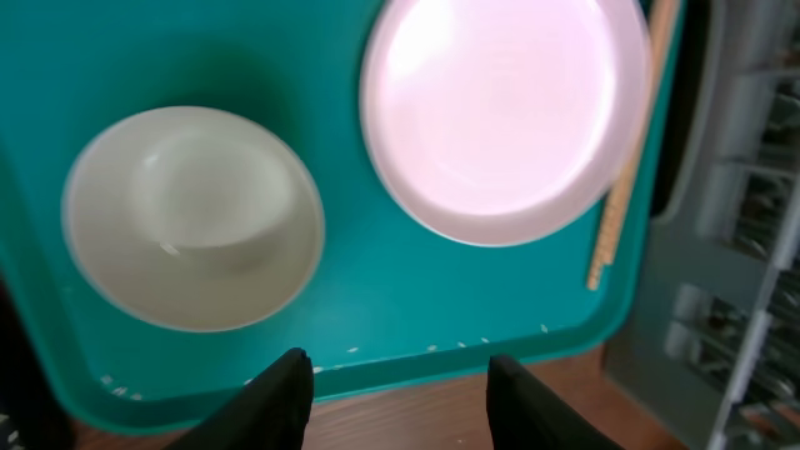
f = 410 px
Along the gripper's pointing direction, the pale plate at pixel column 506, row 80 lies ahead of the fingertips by 20.2 centimeters.
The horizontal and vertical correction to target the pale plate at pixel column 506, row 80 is 6.8 centimeters right and 4.2 centimeters up.
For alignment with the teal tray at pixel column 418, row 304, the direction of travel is right.
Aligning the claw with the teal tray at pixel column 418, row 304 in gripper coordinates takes 1.3 centimeters right and 11.3 centimeters down.
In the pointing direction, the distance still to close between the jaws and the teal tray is 17.6 centimeters.
